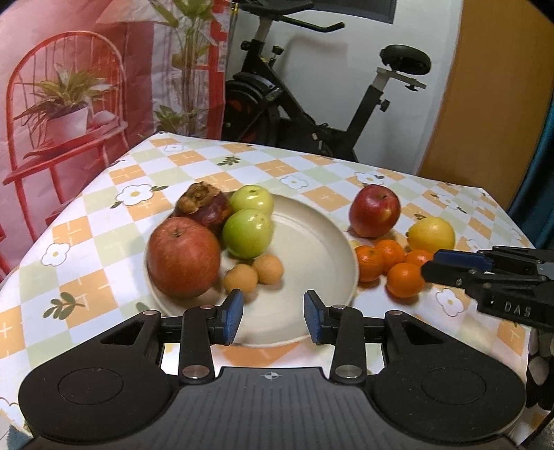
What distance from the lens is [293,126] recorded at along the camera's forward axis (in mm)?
1118

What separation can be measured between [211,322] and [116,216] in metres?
0.258

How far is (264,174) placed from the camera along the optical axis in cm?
40.6

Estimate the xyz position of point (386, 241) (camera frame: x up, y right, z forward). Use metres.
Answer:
(-0.008, 0.126, 0.265)

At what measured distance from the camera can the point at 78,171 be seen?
624 mm

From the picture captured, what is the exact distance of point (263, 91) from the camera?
3.444ft

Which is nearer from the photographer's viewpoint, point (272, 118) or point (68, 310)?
point (68, 310)

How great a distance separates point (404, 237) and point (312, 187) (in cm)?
15.8

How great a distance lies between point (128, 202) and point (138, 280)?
0.140 meters

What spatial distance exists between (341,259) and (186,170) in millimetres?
278

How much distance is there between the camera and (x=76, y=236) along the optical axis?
9.70 inches

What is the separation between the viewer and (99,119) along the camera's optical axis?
61.7cm

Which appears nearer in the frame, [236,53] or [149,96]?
[149,96]

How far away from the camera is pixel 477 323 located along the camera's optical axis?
8.37 inches

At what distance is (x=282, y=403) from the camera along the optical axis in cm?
4.9

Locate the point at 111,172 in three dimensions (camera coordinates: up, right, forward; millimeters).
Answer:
(104, -270, 368)

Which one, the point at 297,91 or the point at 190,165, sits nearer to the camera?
the point at 190,165

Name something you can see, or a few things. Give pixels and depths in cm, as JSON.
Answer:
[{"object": "cream plate", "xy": [322, 242], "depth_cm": 27.8}, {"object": "big red apple", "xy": [184, 258], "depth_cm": 17.9}, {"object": "mangosteen", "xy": [206, 208], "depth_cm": 23.1}, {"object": "counter", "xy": [104, 222], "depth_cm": 27.3}]
